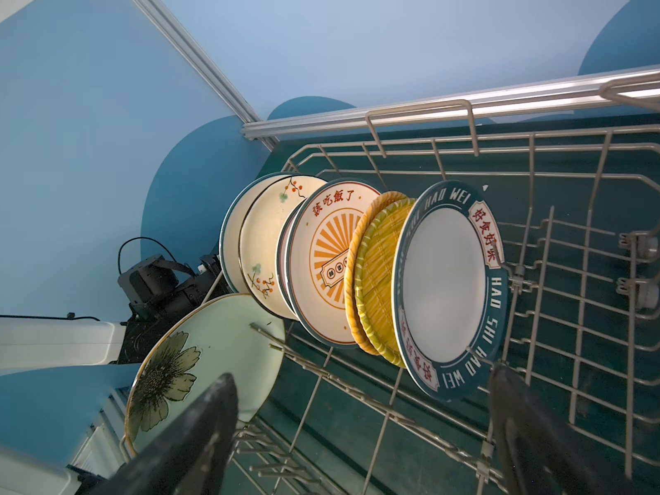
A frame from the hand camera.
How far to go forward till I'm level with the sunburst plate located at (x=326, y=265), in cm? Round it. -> roughly 23cm
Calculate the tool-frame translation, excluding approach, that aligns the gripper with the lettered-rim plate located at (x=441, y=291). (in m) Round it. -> right by 0.09m; down by 0.10m
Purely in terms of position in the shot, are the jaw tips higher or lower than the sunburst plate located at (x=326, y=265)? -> lower
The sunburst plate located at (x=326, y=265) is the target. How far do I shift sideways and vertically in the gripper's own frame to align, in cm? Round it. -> left by 3cm; down by 11cm
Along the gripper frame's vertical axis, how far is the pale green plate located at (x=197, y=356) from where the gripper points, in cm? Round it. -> down by 20cm
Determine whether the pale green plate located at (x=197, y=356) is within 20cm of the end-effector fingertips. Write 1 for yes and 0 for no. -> 0
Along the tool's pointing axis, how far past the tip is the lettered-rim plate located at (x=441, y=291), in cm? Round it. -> roughly 17cm
